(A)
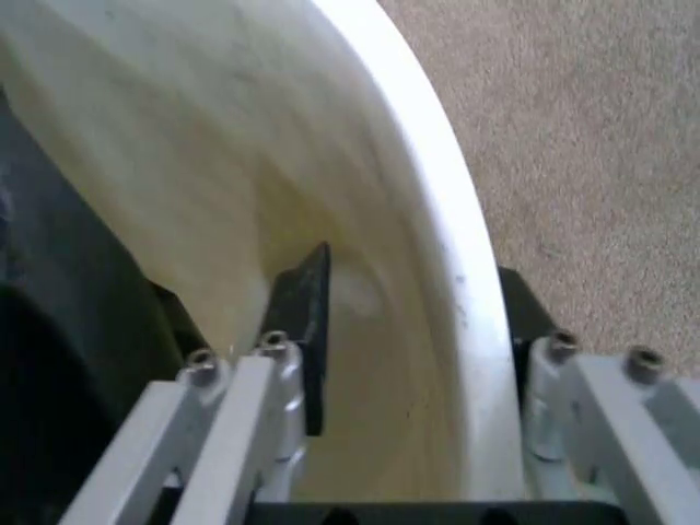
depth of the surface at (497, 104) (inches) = 13.6
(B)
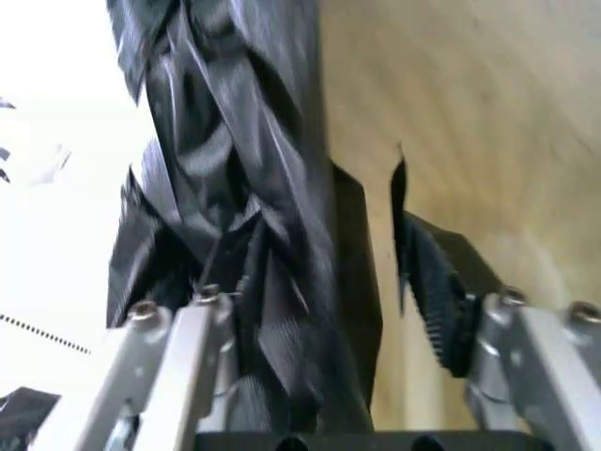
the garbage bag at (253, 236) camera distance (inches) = 4.4
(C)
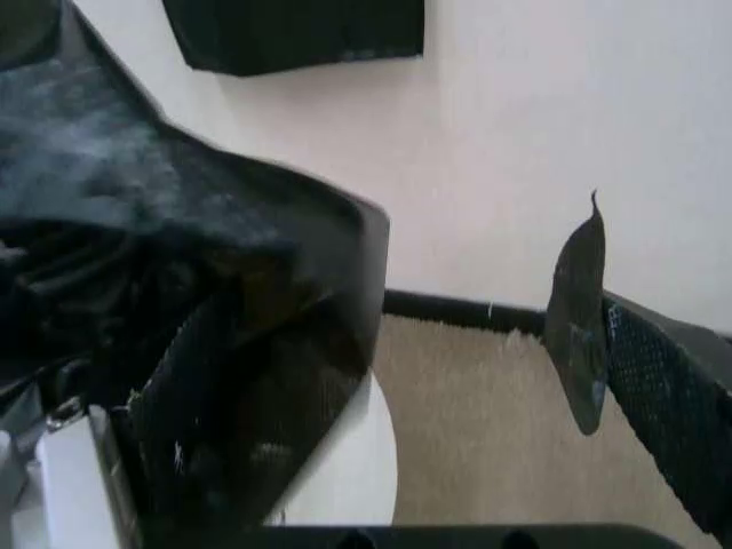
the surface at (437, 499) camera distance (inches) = 21.7
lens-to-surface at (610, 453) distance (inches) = 21.2
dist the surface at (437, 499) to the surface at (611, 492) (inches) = 9.5
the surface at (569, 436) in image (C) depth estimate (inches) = 22.1
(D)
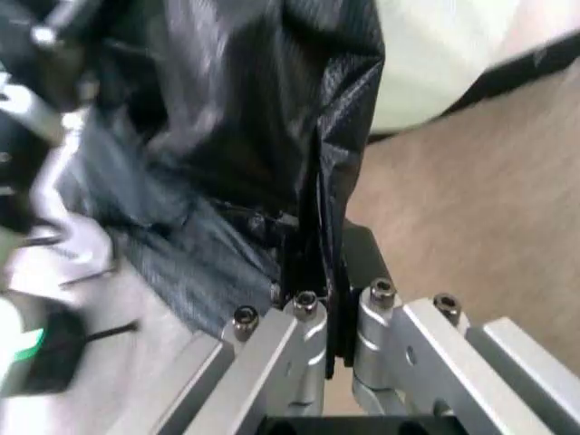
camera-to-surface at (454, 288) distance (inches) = 18.7
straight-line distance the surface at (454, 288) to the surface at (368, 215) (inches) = 7.7
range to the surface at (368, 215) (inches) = 24.2
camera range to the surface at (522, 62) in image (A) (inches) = 13.6
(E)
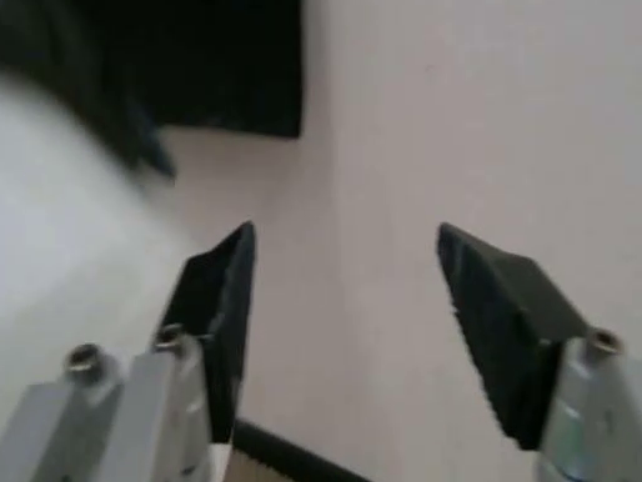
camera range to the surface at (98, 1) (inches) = 13.3
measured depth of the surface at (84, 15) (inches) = 13.8
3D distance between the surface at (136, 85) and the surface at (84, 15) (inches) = 2.6
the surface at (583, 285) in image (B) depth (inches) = 16.0
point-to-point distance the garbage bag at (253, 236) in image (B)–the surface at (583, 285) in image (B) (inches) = 19.8
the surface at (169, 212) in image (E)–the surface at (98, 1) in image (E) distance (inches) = 7.4
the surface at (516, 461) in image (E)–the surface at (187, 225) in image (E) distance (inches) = 15.4
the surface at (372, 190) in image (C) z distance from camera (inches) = 22.1
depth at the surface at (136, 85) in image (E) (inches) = 14.1
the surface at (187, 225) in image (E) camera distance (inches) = 18.5
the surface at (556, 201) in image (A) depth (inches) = 12.6
